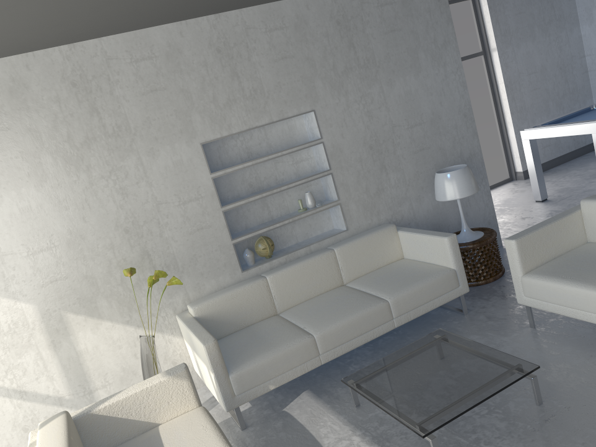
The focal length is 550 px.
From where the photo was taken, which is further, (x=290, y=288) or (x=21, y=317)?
(x=290, y=288)

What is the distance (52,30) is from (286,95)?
1651 millimetres

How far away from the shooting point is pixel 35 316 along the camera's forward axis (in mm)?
3531

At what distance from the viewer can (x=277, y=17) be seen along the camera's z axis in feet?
13.3

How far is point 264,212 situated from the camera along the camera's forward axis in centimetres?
434

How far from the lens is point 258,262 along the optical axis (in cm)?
422

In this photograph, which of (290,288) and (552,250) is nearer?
(552,250)

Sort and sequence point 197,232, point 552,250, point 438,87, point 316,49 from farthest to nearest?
point 438,87, point 316,49, point 197,232, point 552,250

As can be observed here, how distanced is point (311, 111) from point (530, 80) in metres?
4.36

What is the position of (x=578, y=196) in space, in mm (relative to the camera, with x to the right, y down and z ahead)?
(3019, -293, 5877)

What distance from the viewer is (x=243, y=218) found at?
14.0 ft

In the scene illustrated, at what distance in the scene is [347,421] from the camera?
305 centimetres

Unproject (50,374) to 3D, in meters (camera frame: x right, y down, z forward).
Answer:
(-1.61, 0.98, 3.59)

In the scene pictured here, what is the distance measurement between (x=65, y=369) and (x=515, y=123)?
6062 mm

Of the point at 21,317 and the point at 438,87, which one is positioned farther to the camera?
the point at 438,87

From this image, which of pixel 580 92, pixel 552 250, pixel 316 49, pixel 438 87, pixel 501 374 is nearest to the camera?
pixel 501 374

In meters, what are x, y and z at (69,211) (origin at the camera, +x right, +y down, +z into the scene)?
(-1.48, -0.08, 3.57)

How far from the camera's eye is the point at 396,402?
8.99 ft

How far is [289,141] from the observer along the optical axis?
4.38m

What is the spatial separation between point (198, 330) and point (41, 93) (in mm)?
1778

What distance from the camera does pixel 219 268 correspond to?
400 centimetres

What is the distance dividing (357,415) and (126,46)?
2.73 metres

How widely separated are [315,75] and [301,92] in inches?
7.1
